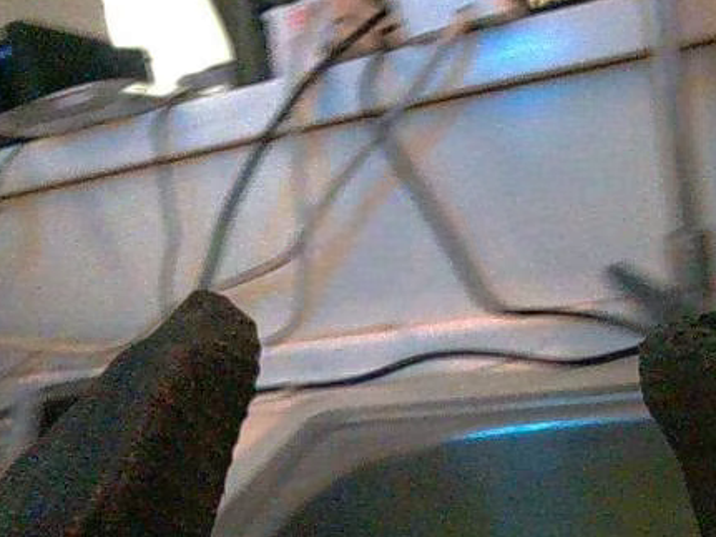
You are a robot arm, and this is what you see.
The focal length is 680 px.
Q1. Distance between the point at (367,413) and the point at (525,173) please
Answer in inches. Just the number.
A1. 7.7

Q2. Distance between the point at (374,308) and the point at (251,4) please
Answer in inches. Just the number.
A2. 10.4

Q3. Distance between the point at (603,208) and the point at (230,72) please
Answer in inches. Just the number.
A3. 12.8

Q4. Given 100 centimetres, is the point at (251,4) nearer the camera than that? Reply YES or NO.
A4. YES

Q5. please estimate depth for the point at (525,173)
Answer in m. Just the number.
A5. 0.448

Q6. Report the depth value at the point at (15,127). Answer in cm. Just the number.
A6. 51.4

